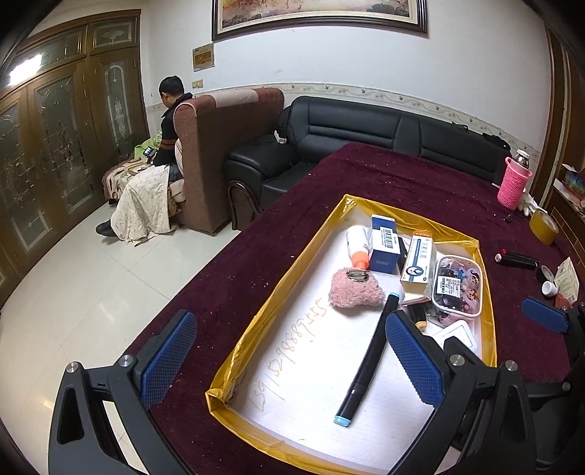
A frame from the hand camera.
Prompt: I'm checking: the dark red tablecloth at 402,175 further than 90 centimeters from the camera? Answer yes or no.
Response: No

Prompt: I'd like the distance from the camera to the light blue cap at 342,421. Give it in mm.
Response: 129

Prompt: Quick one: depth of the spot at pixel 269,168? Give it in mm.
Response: 1305

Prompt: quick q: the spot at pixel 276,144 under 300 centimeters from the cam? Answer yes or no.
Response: Yes

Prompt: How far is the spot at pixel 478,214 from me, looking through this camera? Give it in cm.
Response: 39.0

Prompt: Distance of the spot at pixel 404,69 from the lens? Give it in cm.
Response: 112.9

